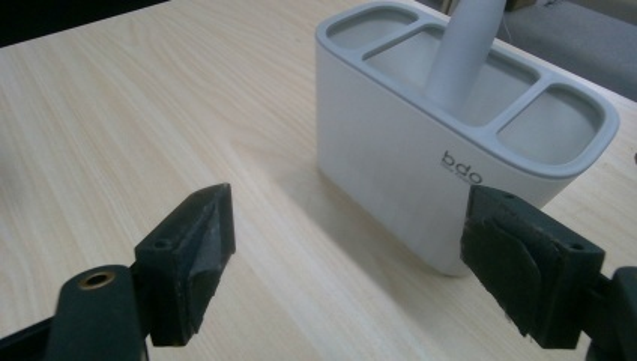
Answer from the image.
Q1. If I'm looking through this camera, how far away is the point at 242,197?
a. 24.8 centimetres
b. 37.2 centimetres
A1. a

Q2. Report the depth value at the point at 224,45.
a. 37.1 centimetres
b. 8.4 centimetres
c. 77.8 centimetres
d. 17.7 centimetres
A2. a

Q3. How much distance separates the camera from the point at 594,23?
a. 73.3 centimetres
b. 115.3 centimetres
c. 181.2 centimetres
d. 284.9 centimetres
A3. c

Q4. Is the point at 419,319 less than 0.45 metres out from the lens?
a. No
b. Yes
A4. b

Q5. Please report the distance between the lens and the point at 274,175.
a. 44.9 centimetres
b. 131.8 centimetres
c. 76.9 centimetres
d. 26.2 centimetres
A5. d

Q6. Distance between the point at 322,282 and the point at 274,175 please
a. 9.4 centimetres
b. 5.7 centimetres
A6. a

